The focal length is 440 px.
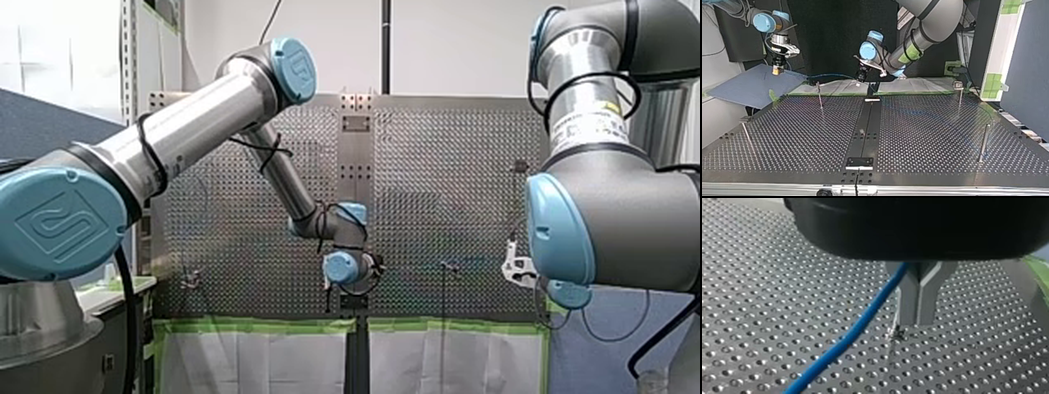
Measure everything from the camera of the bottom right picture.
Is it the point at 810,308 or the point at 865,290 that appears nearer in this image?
the point at 810,308

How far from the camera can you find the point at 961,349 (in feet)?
1.451

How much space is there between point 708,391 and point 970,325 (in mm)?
285

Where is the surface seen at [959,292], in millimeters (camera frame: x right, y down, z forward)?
(108, -5, 575)

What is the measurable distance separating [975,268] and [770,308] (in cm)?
34.8

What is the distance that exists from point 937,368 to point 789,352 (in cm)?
13.1

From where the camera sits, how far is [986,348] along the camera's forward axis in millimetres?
450

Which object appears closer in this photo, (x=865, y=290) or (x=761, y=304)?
(x=761, y=304)

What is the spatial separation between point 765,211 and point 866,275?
0.260m

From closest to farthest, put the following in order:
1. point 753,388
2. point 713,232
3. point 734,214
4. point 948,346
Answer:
point 753,388, point 948,346, point 713,232, point 734,214

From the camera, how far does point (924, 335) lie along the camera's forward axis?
449mm

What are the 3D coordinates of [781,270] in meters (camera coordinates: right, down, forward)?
(-0.112, -0.031, 0.534)

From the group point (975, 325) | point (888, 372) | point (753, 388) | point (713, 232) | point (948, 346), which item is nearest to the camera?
point (753, 388)

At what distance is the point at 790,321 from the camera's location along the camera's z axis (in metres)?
0.427

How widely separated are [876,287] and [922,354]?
0.147 m

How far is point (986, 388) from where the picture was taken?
0.384 meters

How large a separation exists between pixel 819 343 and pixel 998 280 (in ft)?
1.114

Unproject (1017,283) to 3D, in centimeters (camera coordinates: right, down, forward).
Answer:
(20.8, -1.8, 65.0)

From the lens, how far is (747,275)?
0.504 metres

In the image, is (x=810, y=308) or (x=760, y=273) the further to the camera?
(x=760, y=273)

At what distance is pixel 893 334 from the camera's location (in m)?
0.437

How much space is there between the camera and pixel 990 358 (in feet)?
1.422

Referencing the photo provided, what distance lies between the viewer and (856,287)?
52.6 cm
